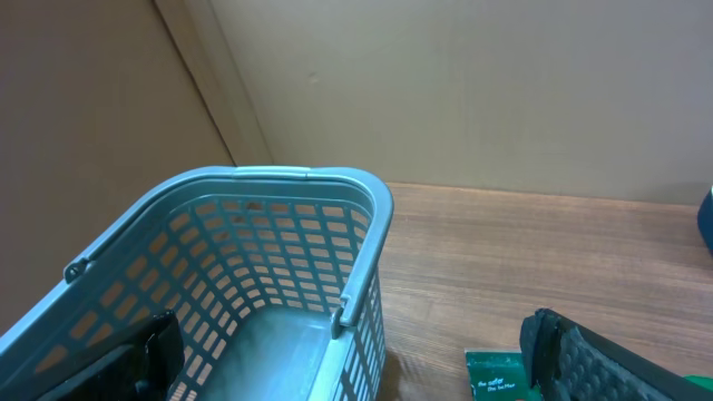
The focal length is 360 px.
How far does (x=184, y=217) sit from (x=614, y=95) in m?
0.624

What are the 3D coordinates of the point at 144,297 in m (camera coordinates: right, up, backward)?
(-0.235, -0.106, -0.395)

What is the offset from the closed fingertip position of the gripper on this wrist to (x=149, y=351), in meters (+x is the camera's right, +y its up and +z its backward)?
(-0.046, -0.001, 0.013)

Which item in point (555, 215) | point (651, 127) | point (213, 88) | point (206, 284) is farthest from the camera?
point (213, 88)

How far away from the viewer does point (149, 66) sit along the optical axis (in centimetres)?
60.6

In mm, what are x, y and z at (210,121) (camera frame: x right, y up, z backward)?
(-305, 164, -743)

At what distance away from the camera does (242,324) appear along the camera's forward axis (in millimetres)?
546

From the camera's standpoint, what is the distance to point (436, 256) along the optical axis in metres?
0.630

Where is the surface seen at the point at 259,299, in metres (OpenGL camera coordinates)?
(-0.152, -0.150, -0.555)

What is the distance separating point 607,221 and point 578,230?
0.172 ft

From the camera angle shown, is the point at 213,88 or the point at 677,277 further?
the point at 213,88

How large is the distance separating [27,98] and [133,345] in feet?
1.775

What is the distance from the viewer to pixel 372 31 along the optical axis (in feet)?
2.010

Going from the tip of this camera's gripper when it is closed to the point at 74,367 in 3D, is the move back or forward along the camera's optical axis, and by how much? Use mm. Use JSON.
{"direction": "back", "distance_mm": 31}

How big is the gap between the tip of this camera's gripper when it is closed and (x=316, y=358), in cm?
45.4

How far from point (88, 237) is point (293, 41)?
1.557ft

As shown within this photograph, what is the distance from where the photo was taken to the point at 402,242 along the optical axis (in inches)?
26.50

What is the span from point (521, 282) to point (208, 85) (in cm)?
68.5

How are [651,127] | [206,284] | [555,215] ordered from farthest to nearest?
[555,215] > [651,127] > [206,284]

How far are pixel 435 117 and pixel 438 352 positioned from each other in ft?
1.331

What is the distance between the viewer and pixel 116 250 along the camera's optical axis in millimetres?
345

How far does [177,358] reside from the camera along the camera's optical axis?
95 millimetres

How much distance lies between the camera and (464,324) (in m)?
0.522

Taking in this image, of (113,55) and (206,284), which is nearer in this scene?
(206,284)

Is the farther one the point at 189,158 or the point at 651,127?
the point at 189,158

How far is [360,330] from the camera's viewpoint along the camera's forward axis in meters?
0.264

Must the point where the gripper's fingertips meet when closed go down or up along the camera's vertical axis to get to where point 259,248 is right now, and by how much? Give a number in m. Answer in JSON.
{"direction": "down", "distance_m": 0.030}
